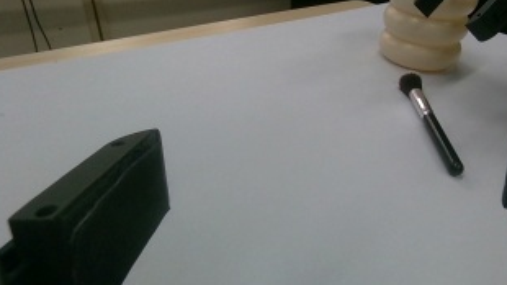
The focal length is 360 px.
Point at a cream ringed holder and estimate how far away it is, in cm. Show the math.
Location: (429, 23)
Edge pixels: (387, 6), (466, 33)
Span in pixels = sqrt((466 - 387)^2 + (33 - 6)^2) = 83 px
Actual span: about 9.6 cm
Distance = focal length * actual span / span in pixels = 360 * 9.6 / 83 = 41.6 cm
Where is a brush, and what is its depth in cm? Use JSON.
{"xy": [430, 125], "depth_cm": 31.2}
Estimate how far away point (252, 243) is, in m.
0.207
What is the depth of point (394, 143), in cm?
30.1
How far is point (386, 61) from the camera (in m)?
0.451
